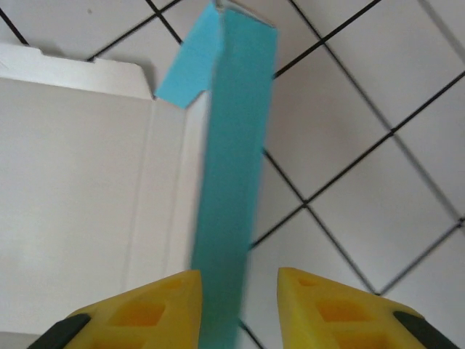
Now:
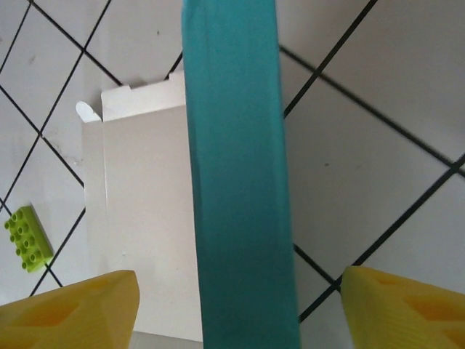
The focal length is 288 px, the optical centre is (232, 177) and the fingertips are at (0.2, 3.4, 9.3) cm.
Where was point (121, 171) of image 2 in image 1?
[2, 138]
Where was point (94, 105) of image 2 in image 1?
out of view
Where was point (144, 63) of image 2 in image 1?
[66, 34]
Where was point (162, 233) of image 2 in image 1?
[41, 216]
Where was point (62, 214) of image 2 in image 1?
out of view
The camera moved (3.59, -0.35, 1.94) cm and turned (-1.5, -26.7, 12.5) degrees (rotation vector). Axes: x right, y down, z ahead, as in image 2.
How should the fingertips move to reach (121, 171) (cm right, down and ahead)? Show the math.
Match in image 1: (2, 138)
Lens distortion: small
Corrected for the turn = (2, 138) rotated by (1.5, 26.7, -12.5) degrees = (167, 167)
Parallax in x = 167 - 121 = 46 px
Pixels from centre = 167 - 232 = -65 px
Depth = (focal length × move right - pixels from centre × move ahead) / parallax = (288 × 3.59 - (-65) × 1.94) / 46 = (1033.92 - (-126.1)) / 46 = 1160.02 / 46 = 25.2 cm
Right of the camera = (x - centre x) × depth / focal length = (121 - 232) × 25.2 / 288 = -9.7 cm
Down from the camera = (y - centre y) × depth / focal length = (171 - 177) × 25.2 / 288 = -0.5 cm
From the fingertips = (right, down, depth) - fingertips = (-9.7, -0.5, 25.2) - (0.2, 3.4, 9.3) = (-9.9, -3.9, 15.9) cm
Between the fingers? no
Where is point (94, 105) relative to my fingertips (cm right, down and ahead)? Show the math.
Match in image 1: out of view, so can't triangulate
Depth by eye ≈ 26.9 cm
Right of the camera = (x - centre x) × depth / focal length = (94 - 232) × 26.9 / 288 = -12.9 cm
Down from the camera = (y - centre y) × depth / focal length = (105 - 177) × 26.9 / 288 = -6.7 cm
From the fingertips = (right, down, depth) - fingertips = (-12.9, -6.7, 26.9) - (0.2, 3.4, 9.3) = (-13.1, -10.1, 17.6) cm
Between the fingers? no
